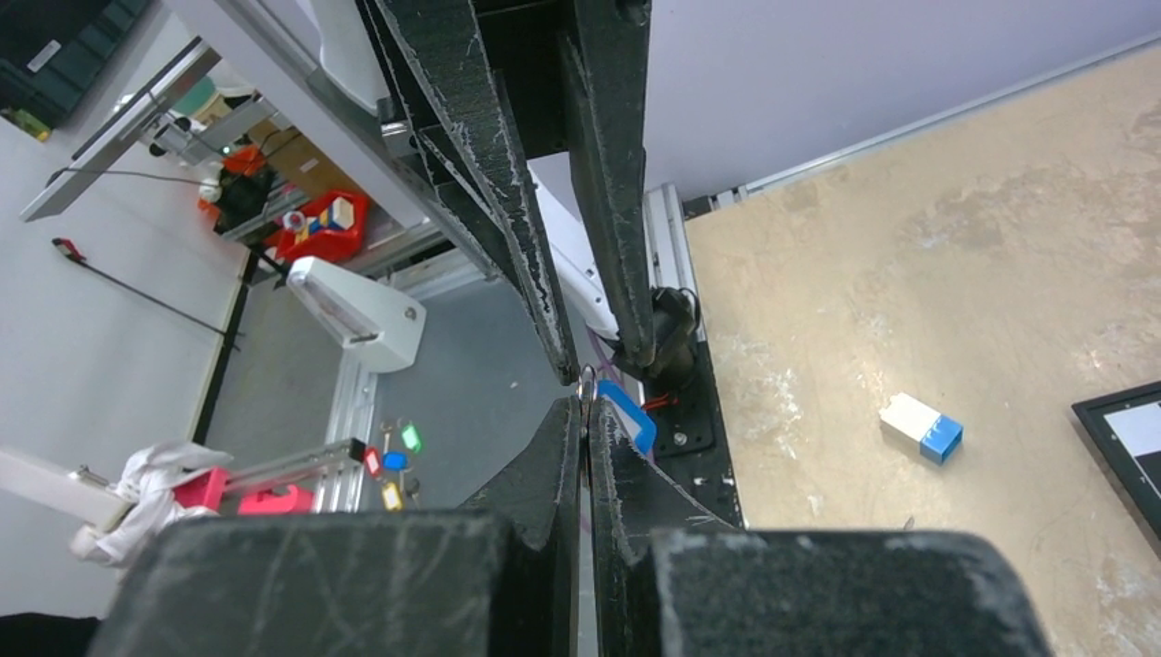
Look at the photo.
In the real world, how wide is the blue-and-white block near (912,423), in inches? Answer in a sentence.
The real-world width of the blue-and-white block near (912,423) is close to 1.6 in.
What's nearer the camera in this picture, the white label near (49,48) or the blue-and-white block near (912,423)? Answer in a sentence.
Depth-wise, of the white label near (49,48) and the blue-and-white block near (912,423), the nearer is the blue-and-white block.
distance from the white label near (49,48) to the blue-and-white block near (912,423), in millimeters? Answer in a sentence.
The estimated distance from the blue-and-white block near (912,423) to the white label near (49,48) is 1161 mm.
